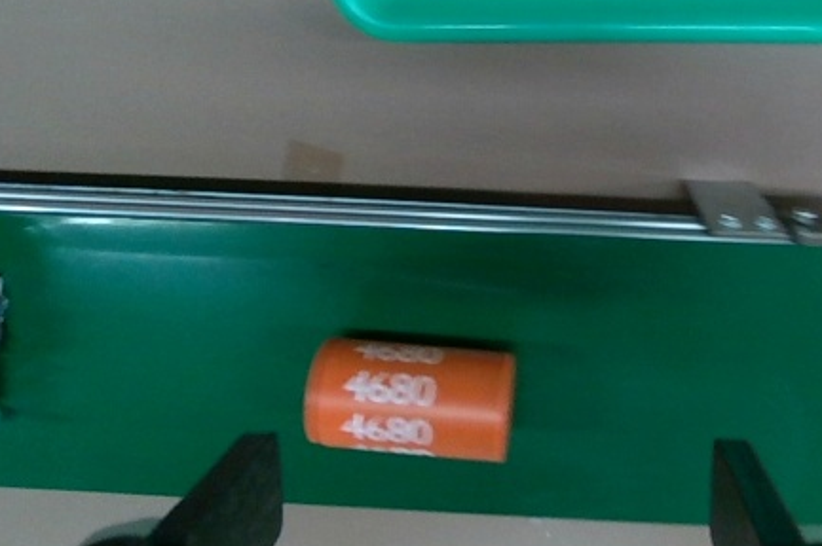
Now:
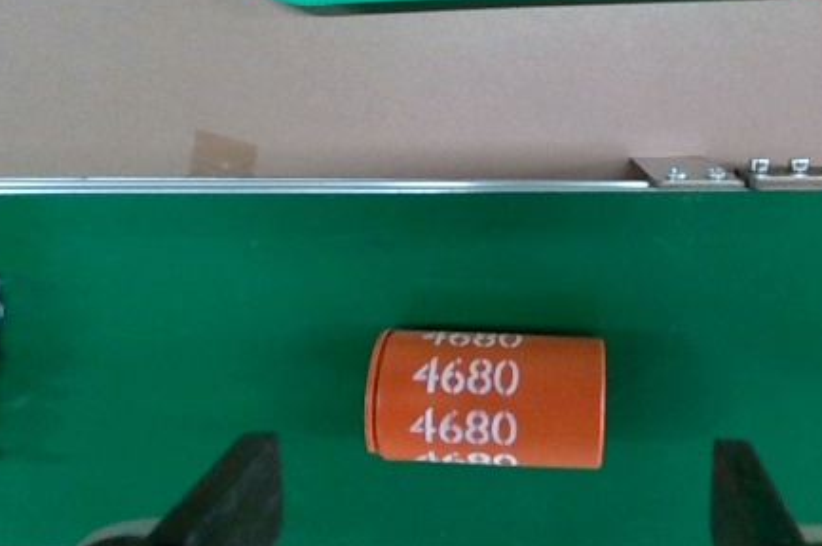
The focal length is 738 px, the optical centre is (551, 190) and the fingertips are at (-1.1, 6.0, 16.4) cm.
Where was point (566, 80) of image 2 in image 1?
[631, 109]
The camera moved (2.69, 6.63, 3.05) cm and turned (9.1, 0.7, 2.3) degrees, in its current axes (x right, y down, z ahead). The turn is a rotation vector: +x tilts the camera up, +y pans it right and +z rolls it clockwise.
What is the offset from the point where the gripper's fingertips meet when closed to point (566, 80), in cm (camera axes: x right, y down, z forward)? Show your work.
In image 1: (631, 109)
Lens distortion: small
With the camera's turn undone = (631, 109) rotated by (-9.1, -0.7, -2.3) degrees = (621, 224)
Shift in y = 224 - 80 = 144 px
Pixels from centre = 224 - 190 = 34 px
Depth = (focal length * move down - pixels from centre * move ahead) / shift = (738 * 6.63 - 34 * 3.05) / 144 = (4892.94 - 103.7) / 144 = 4789.24 / 144 = 33.3 cm
Right of the camera = (x - centre x) * depth / focal length = (566 - 551) * 33.3 / 738 = 0.7 cm
Down from the camera = (y - centre y) * depth / focal length = (80 - 190) * 33.3 / 738 = -5.0 cm
Offset = (right, down, depth) - fingertips = (0.7, -5.0, 33.3) - (-1.1, 6.0, 16.4) = (1.8, -11.0, 16.9) cm
Between the fingers? no
